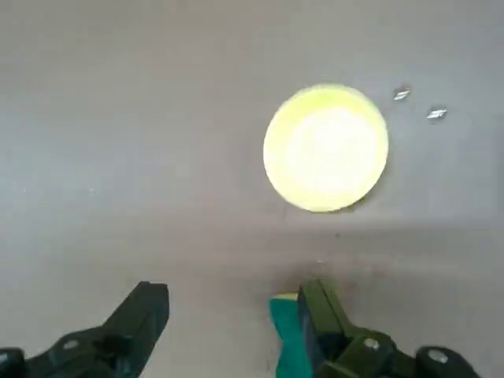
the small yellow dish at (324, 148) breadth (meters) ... 0.121
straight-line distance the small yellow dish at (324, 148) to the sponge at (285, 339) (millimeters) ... 213
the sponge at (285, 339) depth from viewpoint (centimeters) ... 33.0
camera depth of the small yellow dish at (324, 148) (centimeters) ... 33.2
